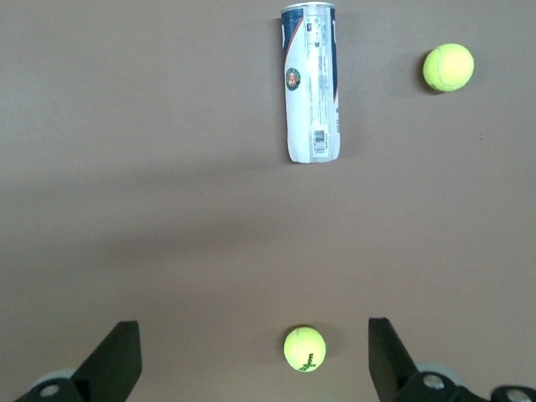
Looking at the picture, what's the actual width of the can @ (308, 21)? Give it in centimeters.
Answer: It measures about 6.9 cm.
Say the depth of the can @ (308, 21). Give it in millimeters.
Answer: The can @ (308, 21) sits about 500 mm away.
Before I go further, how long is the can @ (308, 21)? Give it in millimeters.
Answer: 208 mm or so.
